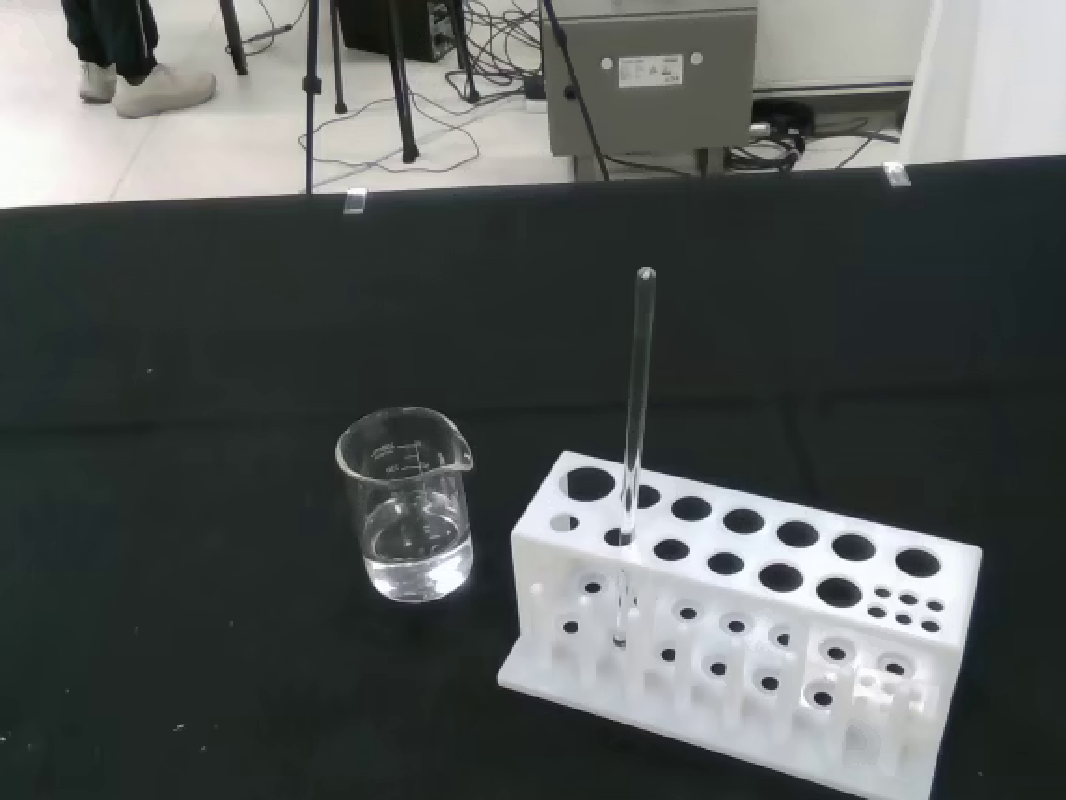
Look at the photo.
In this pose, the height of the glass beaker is 4 inches.
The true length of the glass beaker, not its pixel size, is 4 inches.
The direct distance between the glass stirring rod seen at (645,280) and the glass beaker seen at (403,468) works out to 10 inches.
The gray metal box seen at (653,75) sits 96 inches from the camera.
